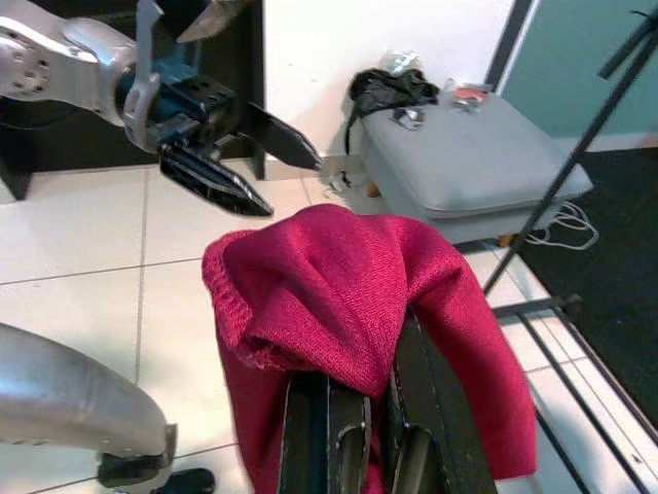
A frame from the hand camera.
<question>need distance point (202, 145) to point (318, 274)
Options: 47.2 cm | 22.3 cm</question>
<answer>22.3 cm</answer>
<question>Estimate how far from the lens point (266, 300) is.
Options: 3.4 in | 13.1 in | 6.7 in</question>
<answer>3.4 in</answer>
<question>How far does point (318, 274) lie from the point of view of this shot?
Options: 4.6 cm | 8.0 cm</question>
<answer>8.0 cm</answer>
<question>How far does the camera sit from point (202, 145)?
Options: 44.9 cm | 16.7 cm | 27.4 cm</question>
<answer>27.4 cm</answer>
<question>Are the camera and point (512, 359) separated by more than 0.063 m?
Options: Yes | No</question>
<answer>Yes</answer>
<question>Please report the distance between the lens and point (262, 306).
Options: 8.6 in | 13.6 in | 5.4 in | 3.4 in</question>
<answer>3.4 in</answer>
